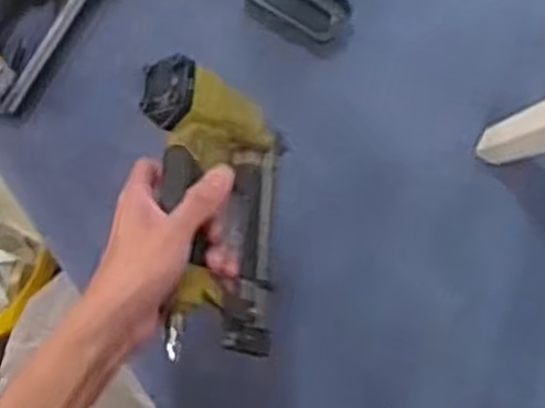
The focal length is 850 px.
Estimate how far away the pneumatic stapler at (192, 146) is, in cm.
63.2
